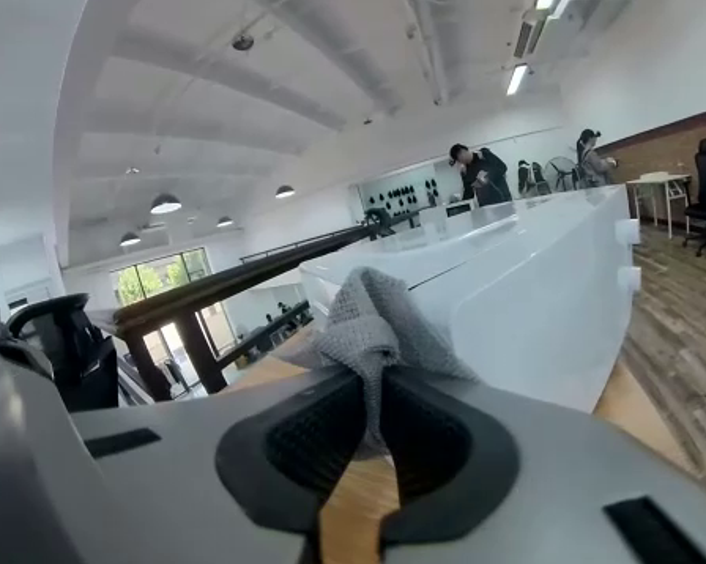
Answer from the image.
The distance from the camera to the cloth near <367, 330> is 103 mm.
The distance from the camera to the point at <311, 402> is 79 mm.
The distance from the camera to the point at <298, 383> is 91 mm.
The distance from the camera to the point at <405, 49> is 2675 mm.
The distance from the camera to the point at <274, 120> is 4114 mm.
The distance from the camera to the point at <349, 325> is 105 mm.
